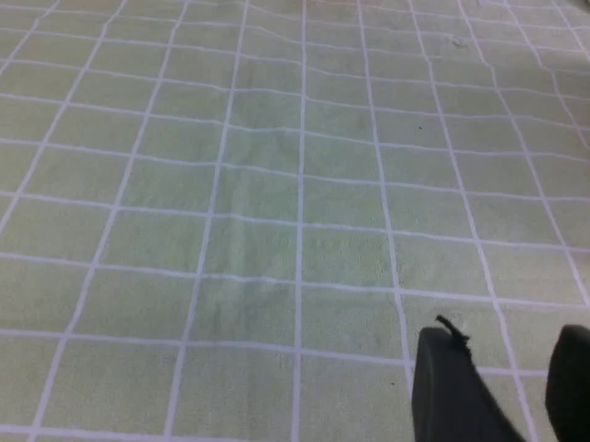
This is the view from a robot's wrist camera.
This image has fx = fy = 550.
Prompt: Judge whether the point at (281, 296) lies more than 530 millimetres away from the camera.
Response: No

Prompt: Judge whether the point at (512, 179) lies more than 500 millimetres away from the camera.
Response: No

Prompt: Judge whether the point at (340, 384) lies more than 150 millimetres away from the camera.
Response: Yes

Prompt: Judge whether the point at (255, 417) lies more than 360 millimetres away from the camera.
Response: No

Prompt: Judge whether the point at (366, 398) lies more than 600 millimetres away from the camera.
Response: No

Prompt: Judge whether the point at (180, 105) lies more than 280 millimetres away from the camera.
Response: Yes

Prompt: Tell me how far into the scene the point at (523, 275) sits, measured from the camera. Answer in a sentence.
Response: Relative to the camera, the point at (523, 275) sits at a depth of 286 millimetres.

